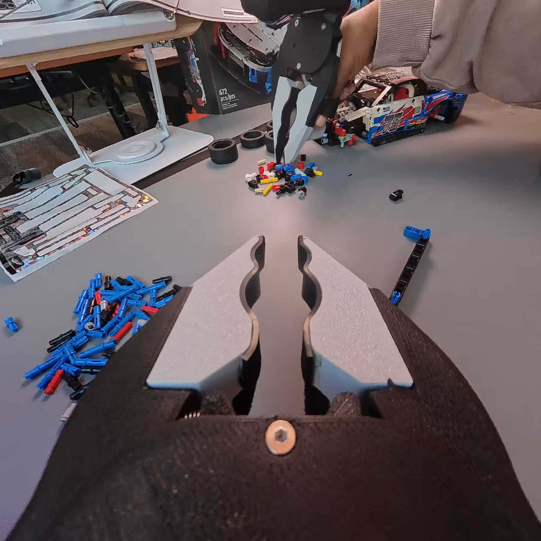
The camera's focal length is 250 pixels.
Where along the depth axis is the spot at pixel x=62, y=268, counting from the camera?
26.8 cm.
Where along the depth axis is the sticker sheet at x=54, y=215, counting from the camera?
33.3 cm.
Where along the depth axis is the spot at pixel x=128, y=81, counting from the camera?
329.5 cm.
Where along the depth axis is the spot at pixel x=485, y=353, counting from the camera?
16.5 cm.
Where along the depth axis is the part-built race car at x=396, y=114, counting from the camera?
36.7 cm.
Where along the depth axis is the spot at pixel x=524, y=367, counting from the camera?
15.6 cm.
